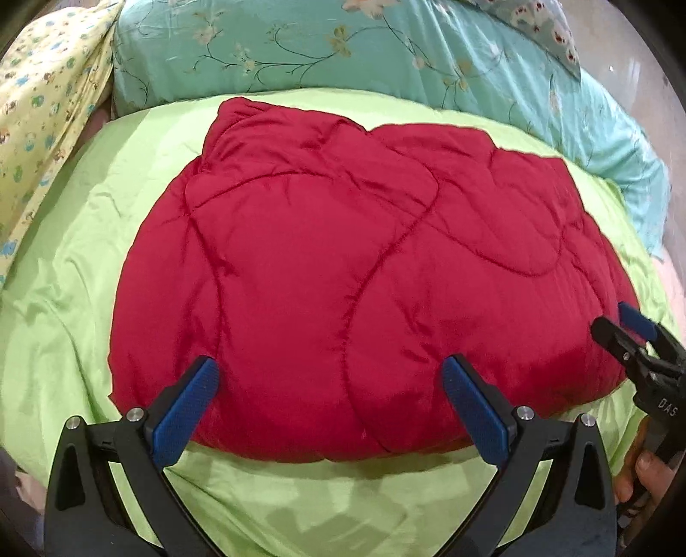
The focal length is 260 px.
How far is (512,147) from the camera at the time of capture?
1.353ft

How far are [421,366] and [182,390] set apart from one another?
0.316 feet

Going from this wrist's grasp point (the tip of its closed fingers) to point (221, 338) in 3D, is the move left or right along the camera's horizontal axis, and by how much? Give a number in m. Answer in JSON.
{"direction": "left", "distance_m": 0.050}

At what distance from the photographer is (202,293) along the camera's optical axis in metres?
0.121

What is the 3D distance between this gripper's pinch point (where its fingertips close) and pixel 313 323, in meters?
0.024

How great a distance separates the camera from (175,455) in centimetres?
6.0

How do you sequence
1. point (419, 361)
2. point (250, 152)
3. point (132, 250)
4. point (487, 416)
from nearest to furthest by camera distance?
point (487, 416), point (419, 361), point (132, 250), point (250, 152)

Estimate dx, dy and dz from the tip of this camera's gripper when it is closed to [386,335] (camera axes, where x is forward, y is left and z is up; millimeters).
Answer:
(-18, -24, 11)

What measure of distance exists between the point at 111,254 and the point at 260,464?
263 millimetres

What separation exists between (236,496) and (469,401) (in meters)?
0.163

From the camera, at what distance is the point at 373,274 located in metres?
0.127

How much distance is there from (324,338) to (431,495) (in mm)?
157

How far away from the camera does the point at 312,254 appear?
0.128 meters

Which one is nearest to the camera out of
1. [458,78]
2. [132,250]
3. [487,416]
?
[487,416]

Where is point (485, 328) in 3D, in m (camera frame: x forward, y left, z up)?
(0.114, -0.076, -0.023)

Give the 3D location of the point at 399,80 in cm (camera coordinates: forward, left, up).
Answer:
(40.6, -13.6, 40.3)

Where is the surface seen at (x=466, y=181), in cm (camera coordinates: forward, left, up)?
(17.5, -10.4, 7.7)

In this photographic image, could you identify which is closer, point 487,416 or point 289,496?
point 487,416

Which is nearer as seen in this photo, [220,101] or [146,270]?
[146,270]

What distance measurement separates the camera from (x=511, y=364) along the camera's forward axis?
0.106m

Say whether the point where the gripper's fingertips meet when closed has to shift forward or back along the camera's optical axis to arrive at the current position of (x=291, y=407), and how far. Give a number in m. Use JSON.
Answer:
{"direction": "back", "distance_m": 0.029}

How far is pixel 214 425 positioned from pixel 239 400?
0.076 ft

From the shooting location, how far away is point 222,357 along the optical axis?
10.8cm

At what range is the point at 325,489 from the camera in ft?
0.457

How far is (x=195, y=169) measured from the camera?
179 millimetres

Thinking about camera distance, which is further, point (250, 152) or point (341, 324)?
point (250, 152)

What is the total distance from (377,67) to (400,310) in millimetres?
508
